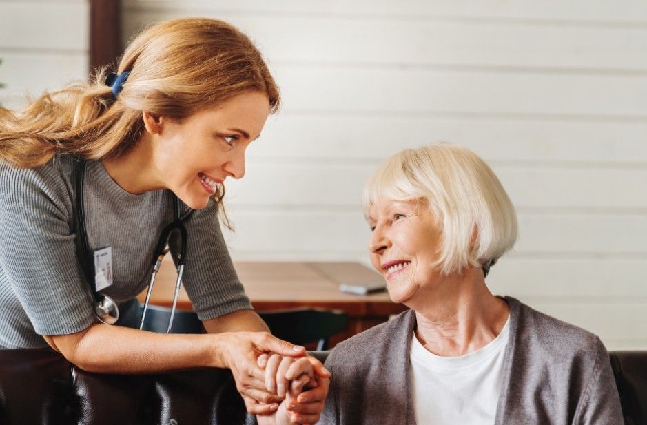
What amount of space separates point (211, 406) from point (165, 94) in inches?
23.9

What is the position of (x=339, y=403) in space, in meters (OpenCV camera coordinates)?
(0.03, 0.38, 1.50)

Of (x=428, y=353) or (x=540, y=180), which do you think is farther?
(x=540, y=180)

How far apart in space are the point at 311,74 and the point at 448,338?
93.1 inches

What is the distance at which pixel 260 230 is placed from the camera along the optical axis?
3.74 m

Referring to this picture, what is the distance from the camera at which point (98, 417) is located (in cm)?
142

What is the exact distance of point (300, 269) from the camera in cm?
325

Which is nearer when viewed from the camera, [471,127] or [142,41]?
[142,41]

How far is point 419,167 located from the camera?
5.07 feet

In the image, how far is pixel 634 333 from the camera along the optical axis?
13.0 ft

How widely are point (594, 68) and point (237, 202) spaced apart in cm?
193

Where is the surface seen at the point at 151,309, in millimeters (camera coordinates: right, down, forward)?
(-486, 274, 2127)

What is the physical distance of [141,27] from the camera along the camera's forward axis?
3514 millimetres

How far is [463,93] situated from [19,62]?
6.92 ft

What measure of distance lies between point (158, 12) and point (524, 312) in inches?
104

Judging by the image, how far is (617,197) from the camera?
389cm

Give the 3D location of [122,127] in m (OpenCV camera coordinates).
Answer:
(-0.39, -0.17, 1.48)

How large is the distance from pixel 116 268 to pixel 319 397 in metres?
0.50

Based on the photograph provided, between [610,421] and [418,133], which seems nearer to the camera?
[610,421]

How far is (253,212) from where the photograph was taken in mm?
3715

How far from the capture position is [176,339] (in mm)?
1379
